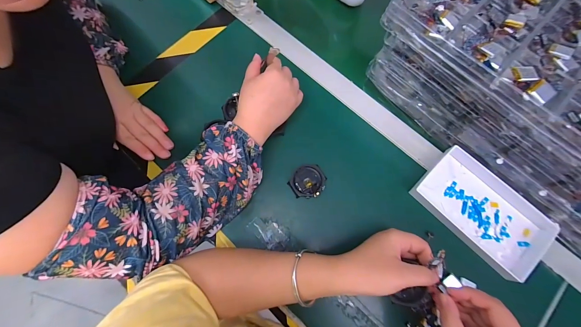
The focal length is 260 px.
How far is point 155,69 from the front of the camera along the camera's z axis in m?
0.447

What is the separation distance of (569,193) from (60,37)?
0.687 m

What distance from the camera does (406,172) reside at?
1.337ft

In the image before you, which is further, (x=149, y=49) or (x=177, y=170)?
(x=149, y=49)

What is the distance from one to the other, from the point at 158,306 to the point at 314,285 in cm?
15.4

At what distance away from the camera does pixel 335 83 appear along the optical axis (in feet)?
1.466

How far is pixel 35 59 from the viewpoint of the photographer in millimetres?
324

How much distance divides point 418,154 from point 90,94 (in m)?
0.512

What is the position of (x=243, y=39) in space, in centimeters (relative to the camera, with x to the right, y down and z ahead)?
(-8.6, -22.6, 47.4)

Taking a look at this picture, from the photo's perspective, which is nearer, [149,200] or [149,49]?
[149,200]

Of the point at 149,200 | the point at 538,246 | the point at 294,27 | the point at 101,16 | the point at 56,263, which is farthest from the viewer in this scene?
the point at 294,27

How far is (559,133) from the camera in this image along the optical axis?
28.5 centimetres

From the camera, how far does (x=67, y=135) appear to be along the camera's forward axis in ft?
1.191

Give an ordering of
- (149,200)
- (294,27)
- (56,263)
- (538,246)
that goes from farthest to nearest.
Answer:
(294,27), (538,246), (149,200), (56,263)

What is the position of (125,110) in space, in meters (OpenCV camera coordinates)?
(-0.245, -0.078, 0.386)

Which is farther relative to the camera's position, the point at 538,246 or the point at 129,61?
the point at 129,61

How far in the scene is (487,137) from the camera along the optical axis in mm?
356

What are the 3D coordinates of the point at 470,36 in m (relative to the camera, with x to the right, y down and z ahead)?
(0.221, -0.155, 0.319)

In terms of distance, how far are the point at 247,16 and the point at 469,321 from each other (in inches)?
22.13

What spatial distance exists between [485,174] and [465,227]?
0.085 m

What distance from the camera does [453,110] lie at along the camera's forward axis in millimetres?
373

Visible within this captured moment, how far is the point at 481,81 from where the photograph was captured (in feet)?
1.011

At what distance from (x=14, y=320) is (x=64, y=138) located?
1128 millimetres
